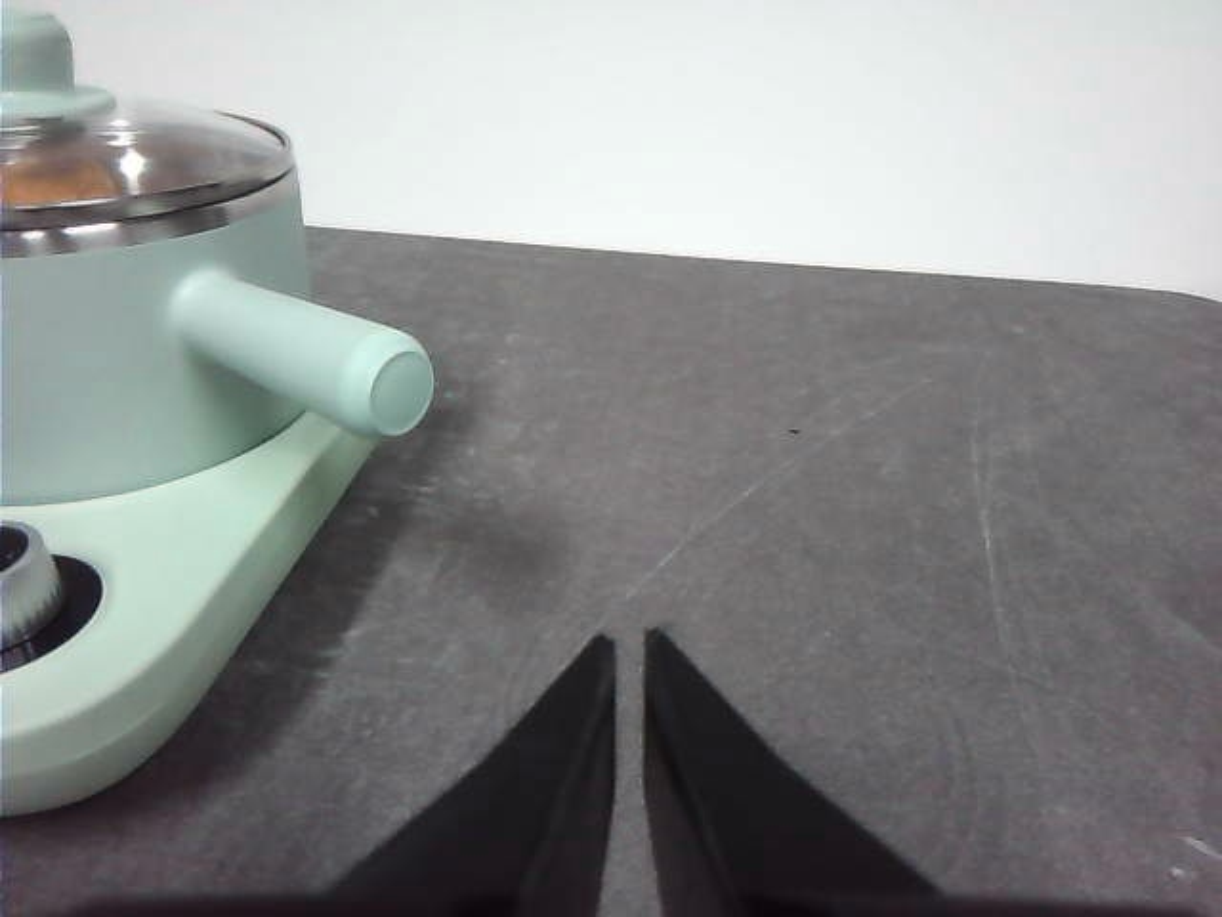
**Determine the vector, in inches, from the camera's origin to the pot handle, with components along x right, y down, z forward.**
[-3.5, -1.1, 9.4]

**In the camera's frame, with x right, y down, z forward, what is the (x, y, z) position of the steamer in inches?**
[-6.1, -1.1, 10.3]

